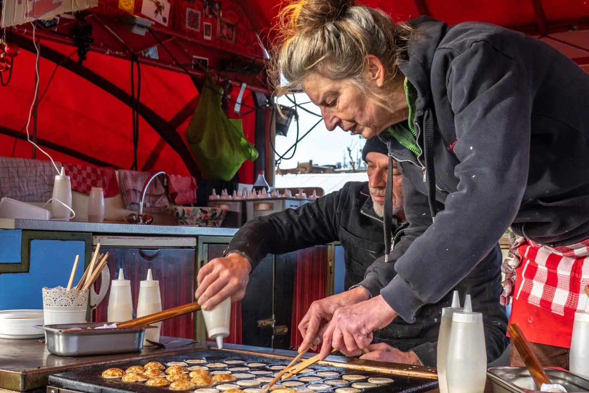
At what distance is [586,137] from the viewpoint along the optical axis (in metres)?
1.43

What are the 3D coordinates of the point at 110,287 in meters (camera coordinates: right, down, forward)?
(-0.95, 0.47, 3.51)

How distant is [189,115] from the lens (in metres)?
6.79

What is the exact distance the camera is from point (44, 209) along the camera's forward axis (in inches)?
128

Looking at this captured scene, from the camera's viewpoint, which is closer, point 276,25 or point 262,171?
point 276,25

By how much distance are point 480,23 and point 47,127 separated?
4.96m

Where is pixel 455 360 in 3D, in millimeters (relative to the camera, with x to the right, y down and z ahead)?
(271, 276, 1148)

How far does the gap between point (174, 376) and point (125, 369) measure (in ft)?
0.57

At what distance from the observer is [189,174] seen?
22.5 feet

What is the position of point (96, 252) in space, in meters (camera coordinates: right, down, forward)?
(-0.58, 0.16, 2.00)

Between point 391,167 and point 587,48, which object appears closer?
point 391,167

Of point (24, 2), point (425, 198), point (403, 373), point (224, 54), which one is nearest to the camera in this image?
point (403, 373)

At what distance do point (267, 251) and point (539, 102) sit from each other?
1.40 m

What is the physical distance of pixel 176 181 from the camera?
196 inches

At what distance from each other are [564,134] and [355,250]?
1.52 m

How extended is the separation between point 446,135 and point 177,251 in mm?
2606

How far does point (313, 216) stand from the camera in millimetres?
2949

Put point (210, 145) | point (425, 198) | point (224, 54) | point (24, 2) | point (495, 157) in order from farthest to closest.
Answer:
point (224, 54), point (210, 145), point (24, 2), point (425, 198), point (495, 157)

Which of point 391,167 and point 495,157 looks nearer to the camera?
point 495,157

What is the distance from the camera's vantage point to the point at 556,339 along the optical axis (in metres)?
1.78

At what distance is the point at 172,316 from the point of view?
187 cm

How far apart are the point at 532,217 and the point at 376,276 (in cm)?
49

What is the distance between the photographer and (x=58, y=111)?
576 cm
